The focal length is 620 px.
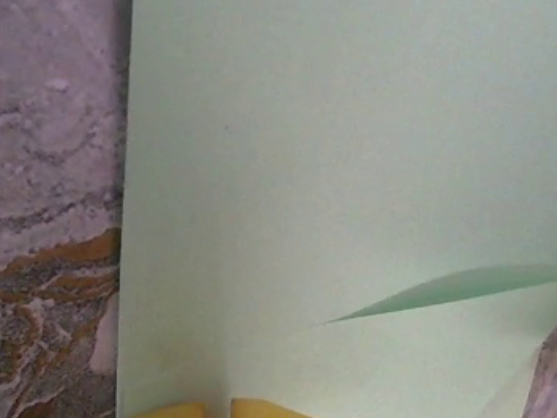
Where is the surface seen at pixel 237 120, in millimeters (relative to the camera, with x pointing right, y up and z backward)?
(-5, 11, -78)

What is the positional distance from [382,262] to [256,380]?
0.03 metres

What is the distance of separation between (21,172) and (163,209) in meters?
0.02

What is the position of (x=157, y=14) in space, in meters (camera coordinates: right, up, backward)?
(-0.013, 0.021, -0.067)

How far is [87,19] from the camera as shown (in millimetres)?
63

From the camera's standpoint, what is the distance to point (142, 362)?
0.08 meters

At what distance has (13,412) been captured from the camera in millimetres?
73

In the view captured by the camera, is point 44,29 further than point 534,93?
No

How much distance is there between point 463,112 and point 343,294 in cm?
3.4

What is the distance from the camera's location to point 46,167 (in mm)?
66

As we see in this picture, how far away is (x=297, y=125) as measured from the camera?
0.08 metres

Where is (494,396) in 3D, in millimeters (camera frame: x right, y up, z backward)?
(46, -40, -139)

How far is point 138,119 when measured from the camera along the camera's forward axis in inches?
2.75

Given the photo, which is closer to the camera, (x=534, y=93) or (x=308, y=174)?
(x=308, y=174)

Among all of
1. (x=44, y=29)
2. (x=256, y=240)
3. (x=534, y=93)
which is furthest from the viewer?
(x=534, y=93)

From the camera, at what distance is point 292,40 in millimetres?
78

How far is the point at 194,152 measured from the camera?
76 millimetres

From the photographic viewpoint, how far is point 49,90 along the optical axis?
0.207 ft

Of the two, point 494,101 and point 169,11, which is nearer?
point 169,11

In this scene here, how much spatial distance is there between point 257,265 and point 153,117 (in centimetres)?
2.8

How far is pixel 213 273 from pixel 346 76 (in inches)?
1.27

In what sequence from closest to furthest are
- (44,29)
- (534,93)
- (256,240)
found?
(44,29), (256,240), (534,93)
